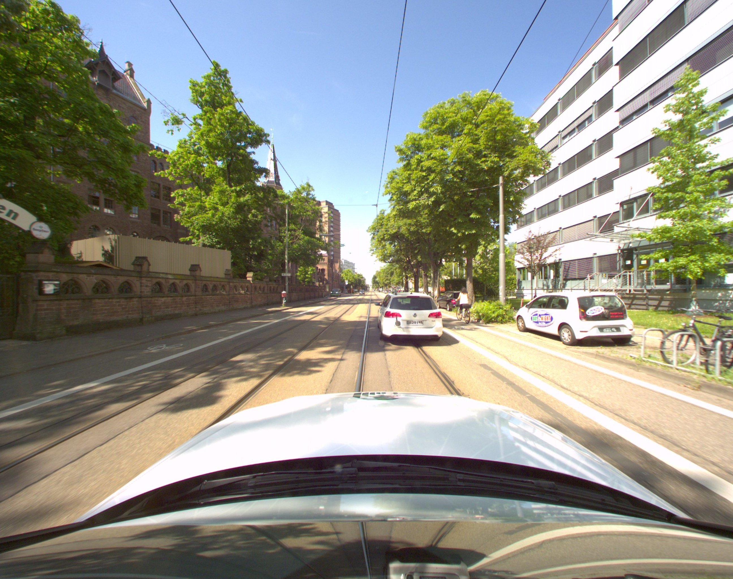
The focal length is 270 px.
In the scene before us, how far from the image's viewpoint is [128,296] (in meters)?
11.0

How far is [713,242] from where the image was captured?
534 inches

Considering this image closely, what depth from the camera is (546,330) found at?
342 inches

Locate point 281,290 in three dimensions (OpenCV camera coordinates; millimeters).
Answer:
(-9733, 254, 29637)

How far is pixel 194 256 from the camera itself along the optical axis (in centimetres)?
1931

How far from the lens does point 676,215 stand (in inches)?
447

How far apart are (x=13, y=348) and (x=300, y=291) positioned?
98.0 feet

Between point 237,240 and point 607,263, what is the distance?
3167 centimetres

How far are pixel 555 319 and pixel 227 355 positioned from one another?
9.06 meters

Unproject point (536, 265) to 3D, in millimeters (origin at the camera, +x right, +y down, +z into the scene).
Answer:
(15238, -2025, 25420)

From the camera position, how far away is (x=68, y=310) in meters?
8.90

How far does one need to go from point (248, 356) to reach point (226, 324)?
25.3 feet

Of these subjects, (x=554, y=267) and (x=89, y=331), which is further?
(x=554, y=267)

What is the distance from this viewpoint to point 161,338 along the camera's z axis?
9.31 m

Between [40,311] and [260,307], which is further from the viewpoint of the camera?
[260,307]

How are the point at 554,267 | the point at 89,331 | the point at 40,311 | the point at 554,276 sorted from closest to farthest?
the point at 40,311
the point at 89,331
the point at 554,276
the point at 554,267

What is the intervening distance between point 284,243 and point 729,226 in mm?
35878

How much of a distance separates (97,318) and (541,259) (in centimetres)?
3186

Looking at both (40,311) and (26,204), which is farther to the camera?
(26,204)

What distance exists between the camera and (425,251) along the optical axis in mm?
27169

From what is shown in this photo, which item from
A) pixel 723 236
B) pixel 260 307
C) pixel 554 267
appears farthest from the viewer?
pixel 554 267

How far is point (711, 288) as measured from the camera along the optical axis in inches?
526

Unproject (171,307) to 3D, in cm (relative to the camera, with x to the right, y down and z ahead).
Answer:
(-979, 96, 1340)
